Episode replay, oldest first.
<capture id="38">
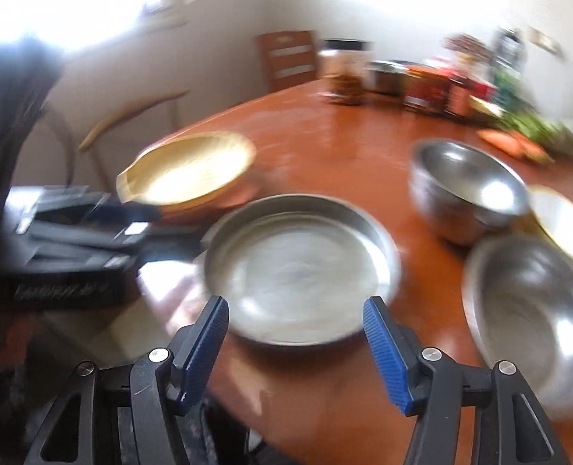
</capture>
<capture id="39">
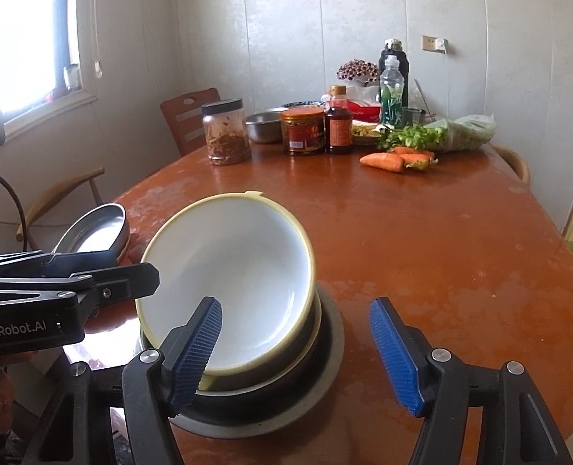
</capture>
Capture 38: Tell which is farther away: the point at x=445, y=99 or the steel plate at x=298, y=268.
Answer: That would be the point at x=445, y=99.
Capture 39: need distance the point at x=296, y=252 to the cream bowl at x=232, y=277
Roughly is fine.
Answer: 55mm or so.
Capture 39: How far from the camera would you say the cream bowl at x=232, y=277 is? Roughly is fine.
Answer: About 186mm from the camera.
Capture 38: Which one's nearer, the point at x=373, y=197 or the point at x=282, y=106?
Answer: The point at x=373, y=197, by the look of it.
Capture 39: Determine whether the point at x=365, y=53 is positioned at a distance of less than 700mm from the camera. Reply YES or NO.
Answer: NO
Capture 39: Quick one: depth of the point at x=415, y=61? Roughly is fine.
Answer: Its depth is about 944mm.
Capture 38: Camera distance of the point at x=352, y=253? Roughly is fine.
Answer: 199mm from the camera.
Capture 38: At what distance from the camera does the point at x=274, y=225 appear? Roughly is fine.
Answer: The camera is 220mm from the point at x=274, y=225.
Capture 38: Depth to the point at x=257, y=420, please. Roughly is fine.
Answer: Roughly 127mm.
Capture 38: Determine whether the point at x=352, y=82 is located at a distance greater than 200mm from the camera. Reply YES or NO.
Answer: YES
